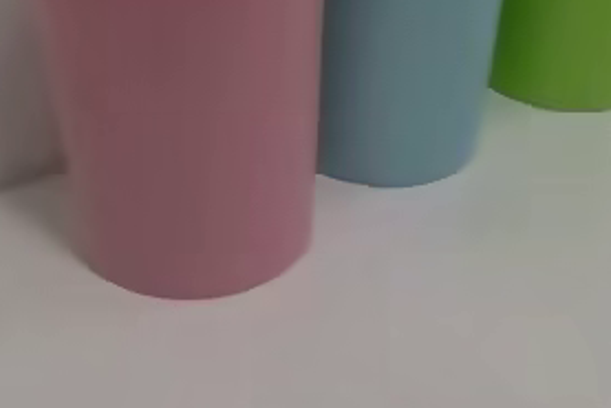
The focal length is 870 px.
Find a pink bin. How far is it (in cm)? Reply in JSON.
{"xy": [184, 20], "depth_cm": 40.9}
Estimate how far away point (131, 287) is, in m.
0.519
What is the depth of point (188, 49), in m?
0.419
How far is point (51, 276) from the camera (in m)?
0.525
